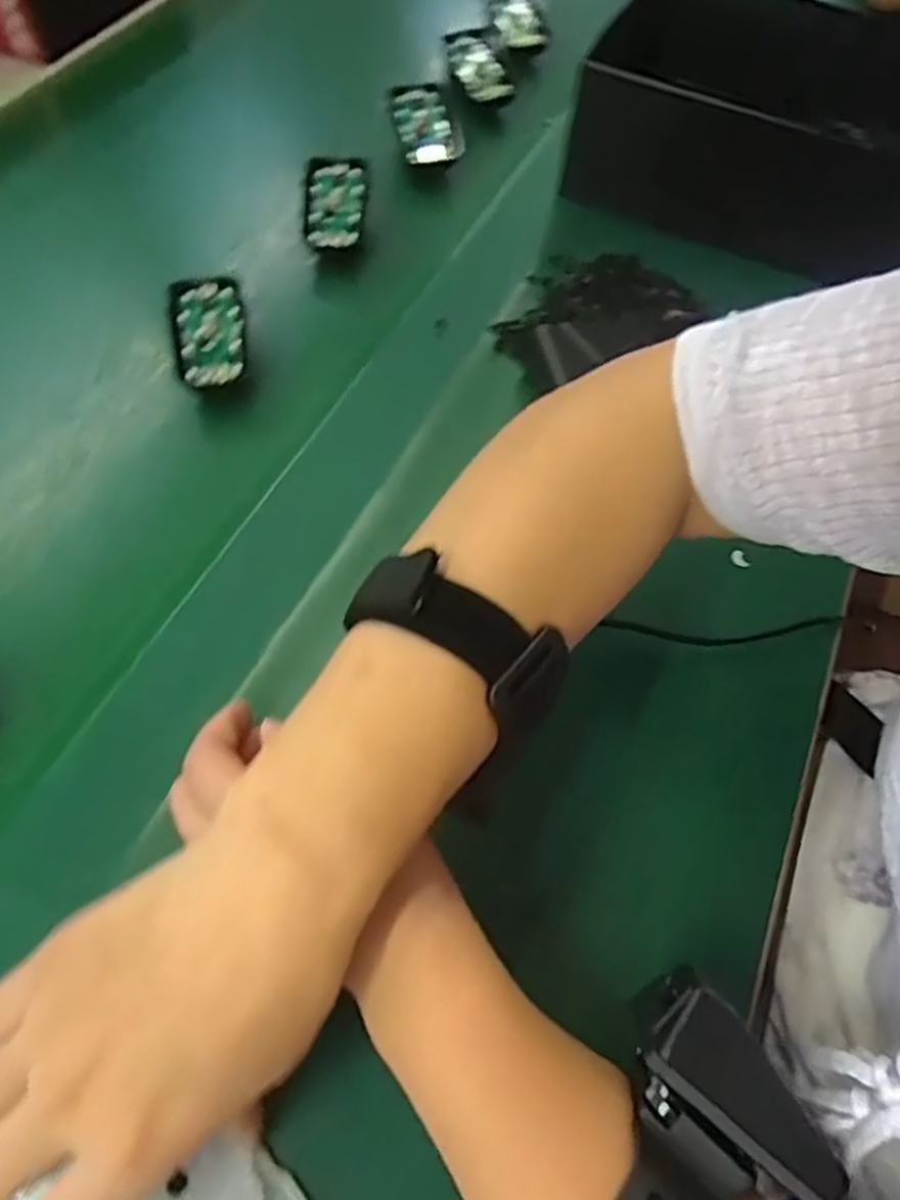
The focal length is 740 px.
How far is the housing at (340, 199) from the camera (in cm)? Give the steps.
Opposite edges: (336, 158), (336, 252)
Actual span ≈ 6.4 cm
Span in pixels = 252 − 158 = 94 px
Depth = focal length × actual span ÷ span in pixels = 740 × 6.4 ÷ 94 = 50.4 cm
